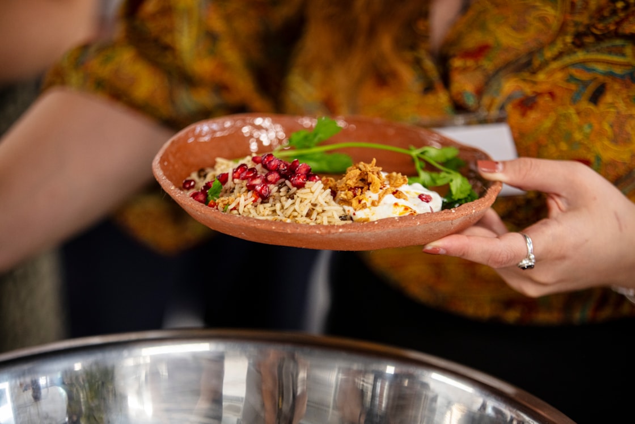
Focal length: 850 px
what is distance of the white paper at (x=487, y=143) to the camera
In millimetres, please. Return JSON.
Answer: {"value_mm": 628}
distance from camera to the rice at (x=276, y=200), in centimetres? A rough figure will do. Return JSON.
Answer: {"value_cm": 49}
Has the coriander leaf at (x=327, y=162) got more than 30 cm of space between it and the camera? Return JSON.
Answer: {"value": true}
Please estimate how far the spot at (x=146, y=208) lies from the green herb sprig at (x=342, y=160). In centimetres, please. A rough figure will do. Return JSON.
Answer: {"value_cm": 34}
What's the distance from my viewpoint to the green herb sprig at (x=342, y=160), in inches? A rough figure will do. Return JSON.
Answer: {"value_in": 21}
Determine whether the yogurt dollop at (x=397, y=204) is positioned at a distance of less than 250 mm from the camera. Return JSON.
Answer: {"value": false}
